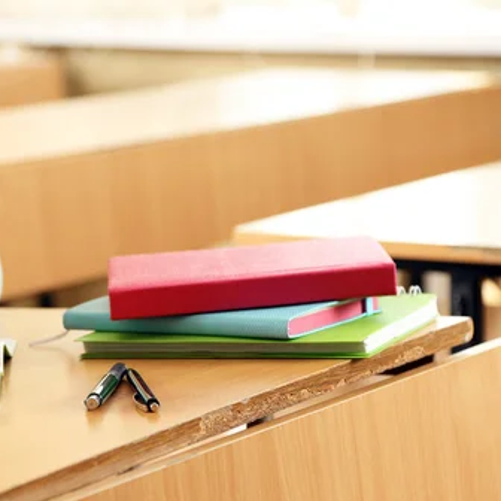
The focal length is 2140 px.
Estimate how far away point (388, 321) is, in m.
1.71
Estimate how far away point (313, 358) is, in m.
1.68
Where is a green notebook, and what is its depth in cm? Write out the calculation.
Position in the image: (298, 348)
Edges: (84, 357), (436, 315)
Apparent span = √((436 − 84)² + (357 − 315)²) = 354 px
Real span ≈ 28.2 cm
Distance from the camera = focal length × real span / apparent span = 2140 × 28.2 / 354 = 170.5 cm
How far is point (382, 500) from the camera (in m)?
1.68
